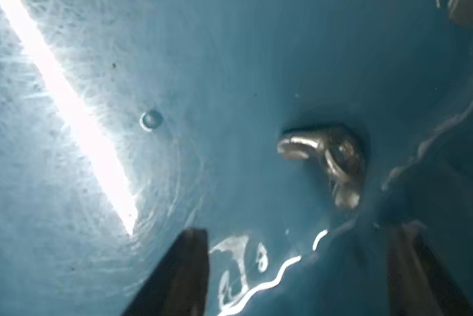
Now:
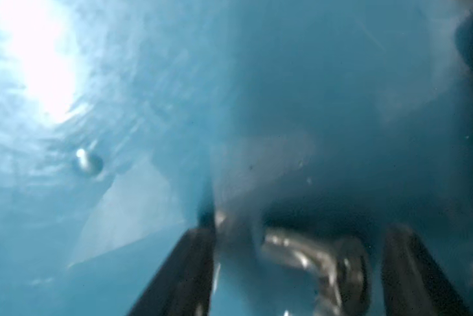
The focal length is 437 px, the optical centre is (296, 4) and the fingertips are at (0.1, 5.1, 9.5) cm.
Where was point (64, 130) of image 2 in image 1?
[132, 98]
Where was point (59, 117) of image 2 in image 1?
[127, 90]
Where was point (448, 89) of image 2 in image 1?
out of view
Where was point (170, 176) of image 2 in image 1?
[204, 115]
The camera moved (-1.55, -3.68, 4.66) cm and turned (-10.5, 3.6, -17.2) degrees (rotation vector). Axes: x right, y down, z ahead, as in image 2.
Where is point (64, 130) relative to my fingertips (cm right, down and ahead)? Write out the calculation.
In image 1: (132, 98)
Lens distortion: small
Corrected for the turn = (132, 98) rotated by (10.5, -3.6, 17.2) degrees = (93, -38)
Shift in y = -38 - 130 = -168 px
Pixels from centre = -38 - 4 = -42 px
Depth = (focal length · move down - pixels from centre · move ahead) / shift = (437 · (-3.68) - (-42) · 4.66) / (-168) = (-1608.16 - (-195.72)) / (-168) = -1412.44 / (-168) = 8.4 cm
Right of the camera ≈ -4.5 cm
Down from the camera ≈ 2.2 cm
From the fingertips = (right, down, depth) - fingertips = (-4.5, 2.2, 8.4) - (0.1, 5.1, 9.5) = (-4.6, -2.9, -1.1) cm
Would closing now pinch that exact spot? no
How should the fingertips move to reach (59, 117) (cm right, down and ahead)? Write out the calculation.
In image 1: (127, 90)
Lens distortion: small
Corrected for the turn = (127, 90) rotated by (10.5, -3.6, 17.2) degrees = (90, -47)
Shift in y = -47 - 117 = -164 px
Pixels from centre = -47 - 4 = -51 px
Depth = (focal length · move down - pixels from centre · move ahead) / shift = (437 · (-3.68) - (-51) · 4.66) / (-164) = (-1608.16 - (-237.66)) / (-164) = -1370.5 / (-164) = 8.4 cm
Right of the camera ≈ -4.5 cm
Down from the camera ≈ 2.0 cm
From the fingertips = (right, down, depth) - fingertips = (-4.5, 2.0, 8.4) - (0.1, 5.1, 9.5) = (-4.6, -3.1, -1.1) cm
Would closing now pinch that exact spot? no
